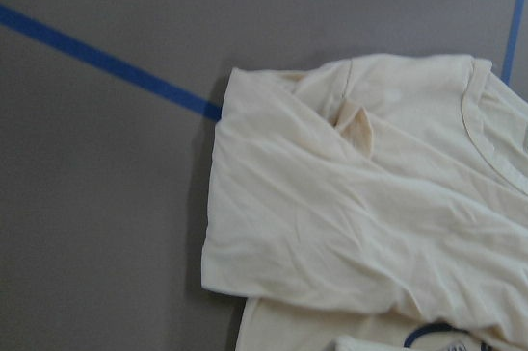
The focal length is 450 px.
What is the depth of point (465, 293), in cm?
34.4
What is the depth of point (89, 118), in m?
0.26
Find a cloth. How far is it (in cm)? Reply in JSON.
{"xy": [382, 187], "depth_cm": 32.8}
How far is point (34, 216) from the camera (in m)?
0.24
